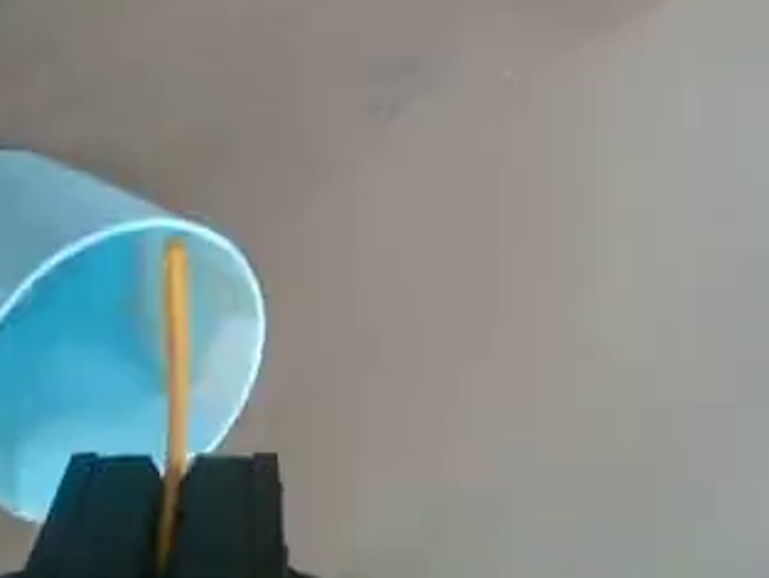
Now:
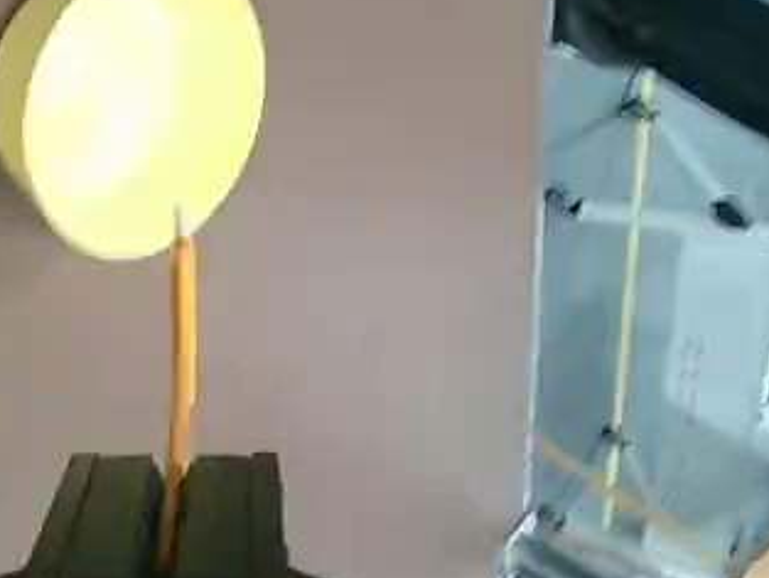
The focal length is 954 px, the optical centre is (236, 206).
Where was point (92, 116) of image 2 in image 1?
out of view
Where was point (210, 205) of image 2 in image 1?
out of view
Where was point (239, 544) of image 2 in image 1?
on the gripper
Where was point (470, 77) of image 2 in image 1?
out of view
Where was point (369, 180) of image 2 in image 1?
out of view
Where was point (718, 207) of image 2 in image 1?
out of view
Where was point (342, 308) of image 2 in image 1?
out of view
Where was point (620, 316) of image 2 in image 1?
out of view
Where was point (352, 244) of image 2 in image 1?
out of view
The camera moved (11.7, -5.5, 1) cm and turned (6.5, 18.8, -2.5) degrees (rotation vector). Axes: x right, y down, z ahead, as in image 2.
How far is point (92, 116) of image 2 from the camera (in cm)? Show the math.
In image 1: out of view, so can't triangulate
Estimated depth ≈ 39.9 cm
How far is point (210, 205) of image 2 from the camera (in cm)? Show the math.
In image 1: out of view, so can't triangulate
Estimated depth ≈ 40.4 cm
